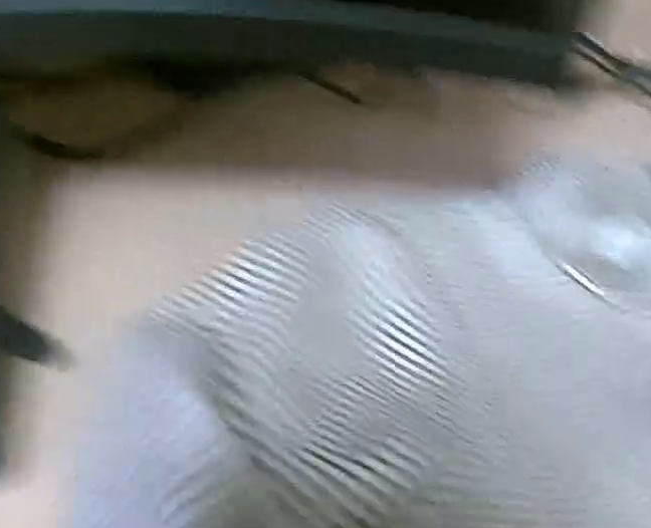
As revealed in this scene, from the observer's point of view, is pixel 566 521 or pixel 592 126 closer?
pixel 566 521

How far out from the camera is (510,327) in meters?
0.256

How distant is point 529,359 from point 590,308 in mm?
39

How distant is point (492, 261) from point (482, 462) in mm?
91

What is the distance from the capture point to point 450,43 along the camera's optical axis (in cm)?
21.5

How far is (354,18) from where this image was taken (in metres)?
0.207

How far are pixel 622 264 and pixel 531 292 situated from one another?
44 mm

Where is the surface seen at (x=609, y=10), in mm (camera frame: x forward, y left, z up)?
(457, -182, 174)

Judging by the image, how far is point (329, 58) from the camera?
0.215m

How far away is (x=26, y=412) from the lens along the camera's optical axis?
212mm

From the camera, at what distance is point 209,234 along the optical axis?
0.287m

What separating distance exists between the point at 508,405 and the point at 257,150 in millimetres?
167

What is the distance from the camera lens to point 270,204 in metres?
0.308

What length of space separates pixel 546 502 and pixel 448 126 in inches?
8.91

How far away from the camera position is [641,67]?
0.451m

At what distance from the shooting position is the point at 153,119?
338mm

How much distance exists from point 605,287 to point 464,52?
0.112m

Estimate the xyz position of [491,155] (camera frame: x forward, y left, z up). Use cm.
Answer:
(37.2, -8.3, 5.6)

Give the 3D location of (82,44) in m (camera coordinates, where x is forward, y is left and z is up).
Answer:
(0.197, 0.068, 0.062)
